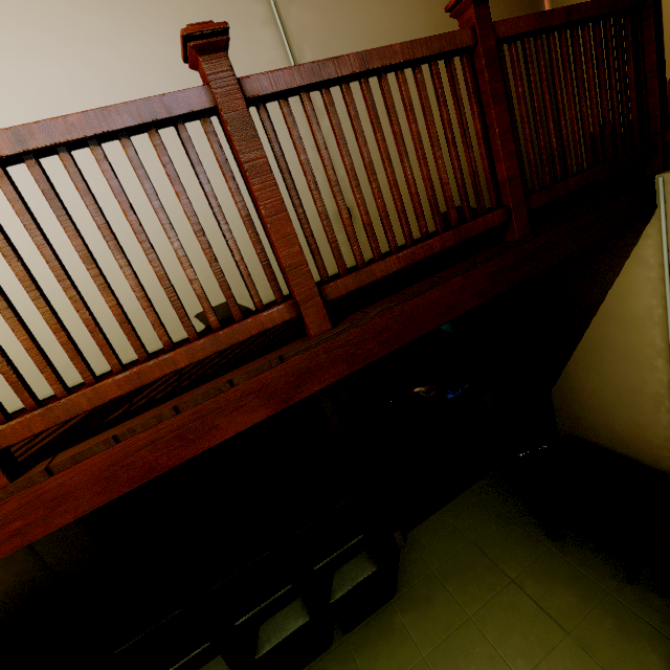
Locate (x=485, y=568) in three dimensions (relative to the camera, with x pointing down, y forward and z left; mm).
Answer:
(2217, 3174, -1423)

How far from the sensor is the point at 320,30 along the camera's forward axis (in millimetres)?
2576

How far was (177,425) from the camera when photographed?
120 cm

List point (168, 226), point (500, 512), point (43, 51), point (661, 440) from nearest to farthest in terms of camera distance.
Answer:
point (168, 226) < point (43, 51) < point (661, 440) < point (500, 512)

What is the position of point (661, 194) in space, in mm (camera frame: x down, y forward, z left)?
(-833, 1982, -1930)

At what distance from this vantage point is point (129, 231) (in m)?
2.31

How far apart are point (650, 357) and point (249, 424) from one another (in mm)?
2863

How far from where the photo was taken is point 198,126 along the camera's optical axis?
237 centimetres

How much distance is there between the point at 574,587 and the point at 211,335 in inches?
142

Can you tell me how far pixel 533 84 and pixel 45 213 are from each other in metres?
2.86

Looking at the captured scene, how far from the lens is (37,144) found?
3.14 feet

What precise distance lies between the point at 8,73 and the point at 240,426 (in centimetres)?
254

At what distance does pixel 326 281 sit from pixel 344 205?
309 millimetres

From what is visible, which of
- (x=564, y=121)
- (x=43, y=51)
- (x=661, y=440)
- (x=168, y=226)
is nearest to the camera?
(x=168, y=226)

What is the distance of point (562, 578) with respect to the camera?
9.48 feet

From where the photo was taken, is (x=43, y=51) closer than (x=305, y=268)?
No

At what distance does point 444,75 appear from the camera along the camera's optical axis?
302 cm

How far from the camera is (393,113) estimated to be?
136cm

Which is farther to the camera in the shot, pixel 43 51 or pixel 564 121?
pixel 43 51

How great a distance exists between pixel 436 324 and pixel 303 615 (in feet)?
9.64

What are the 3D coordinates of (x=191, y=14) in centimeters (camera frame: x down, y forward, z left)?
(-216, 226, 97)

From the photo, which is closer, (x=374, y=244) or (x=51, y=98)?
(x=374, y=244)

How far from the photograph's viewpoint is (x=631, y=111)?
1.91 m
